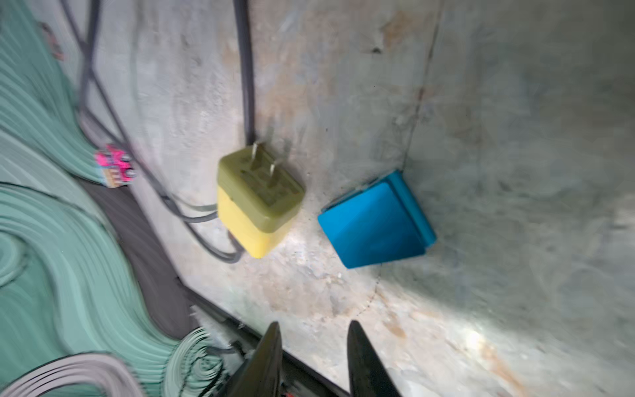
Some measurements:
How deep is the yellow charger at (261, 196) relative to the fingertips, in the gripper's pointing direction? Tell me briefly.
Looks like 3.0 cm.
Relative to where the hand is now, is the yellow charger at (261, 196) left or right? Tell me briefly.
Left, as far as I can tell.
In the picture from the camera on the wrist, what's the up/down difference between the yellow charger at (261, 196) and the gripper's direction line? Answer in a sentence.
Nudge it 4.4 cm up.
